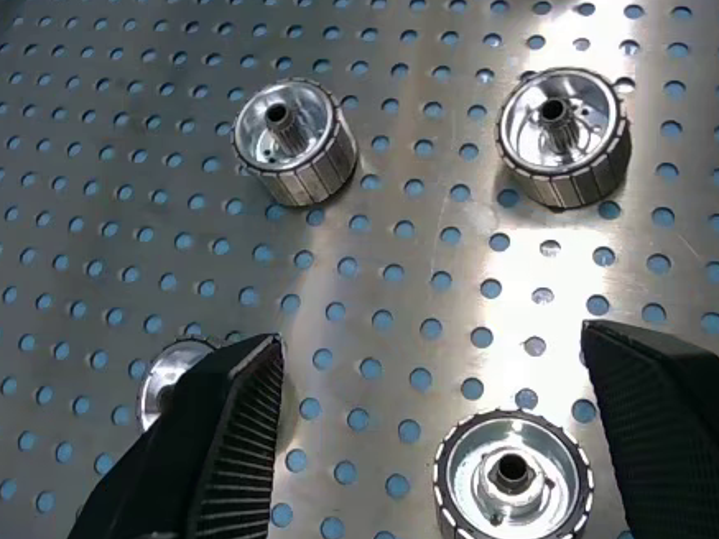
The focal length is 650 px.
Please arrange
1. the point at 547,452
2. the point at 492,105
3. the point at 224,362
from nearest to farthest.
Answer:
1. the point at 224,362
2. the point at 547,452
3. the point at 492,105

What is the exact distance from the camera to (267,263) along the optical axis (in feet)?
0.79

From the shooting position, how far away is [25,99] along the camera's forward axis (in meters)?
0.30

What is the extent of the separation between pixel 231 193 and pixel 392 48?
0.09m

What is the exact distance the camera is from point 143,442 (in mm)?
74

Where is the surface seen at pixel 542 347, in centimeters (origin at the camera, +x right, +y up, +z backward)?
(5.9, -2.5, -20.8)

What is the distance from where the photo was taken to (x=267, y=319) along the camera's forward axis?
0.23 m

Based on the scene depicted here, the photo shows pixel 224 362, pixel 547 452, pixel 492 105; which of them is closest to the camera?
pixel 224 362

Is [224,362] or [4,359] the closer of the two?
[224,362]

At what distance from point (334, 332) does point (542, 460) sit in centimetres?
8.0

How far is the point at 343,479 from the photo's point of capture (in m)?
0.21

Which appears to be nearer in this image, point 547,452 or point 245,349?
point 245,349

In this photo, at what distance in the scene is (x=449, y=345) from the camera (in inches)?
8.40

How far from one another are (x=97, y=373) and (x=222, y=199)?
0.08m

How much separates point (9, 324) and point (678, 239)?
0.25m

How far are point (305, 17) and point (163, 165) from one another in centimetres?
8.7

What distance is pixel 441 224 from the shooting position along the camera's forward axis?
0.750 ft

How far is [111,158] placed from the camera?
0.28 metres

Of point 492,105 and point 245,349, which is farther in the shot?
point 492,105

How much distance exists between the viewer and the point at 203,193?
0.26m

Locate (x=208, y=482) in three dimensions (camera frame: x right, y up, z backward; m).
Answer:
(-0.016, -0.023, -0.069)

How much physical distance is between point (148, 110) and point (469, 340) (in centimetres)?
17.0

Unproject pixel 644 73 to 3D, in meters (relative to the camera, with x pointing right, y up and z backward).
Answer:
(0.103, 0.071, -0.231)
